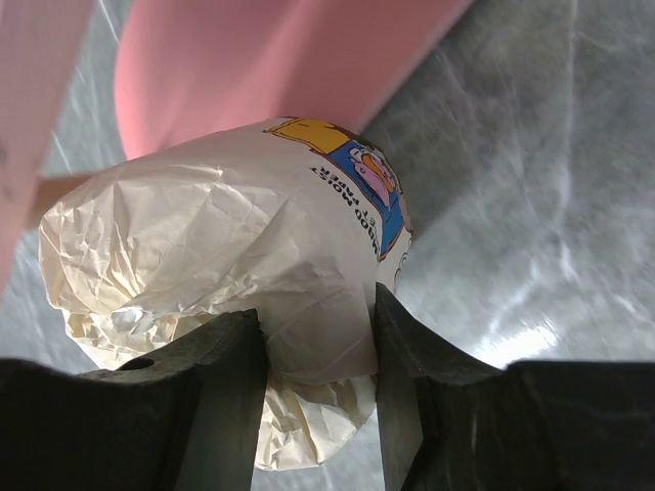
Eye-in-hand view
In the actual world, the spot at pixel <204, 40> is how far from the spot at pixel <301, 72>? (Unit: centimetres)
7.6 cm
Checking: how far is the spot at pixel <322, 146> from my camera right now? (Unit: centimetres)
14.7 cm
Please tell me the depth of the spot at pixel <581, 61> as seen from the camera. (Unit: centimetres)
18.5 cm
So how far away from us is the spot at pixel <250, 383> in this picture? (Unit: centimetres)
10.2 cm
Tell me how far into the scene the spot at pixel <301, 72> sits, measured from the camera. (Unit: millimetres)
223 mm
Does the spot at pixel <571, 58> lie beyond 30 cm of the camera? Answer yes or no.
no
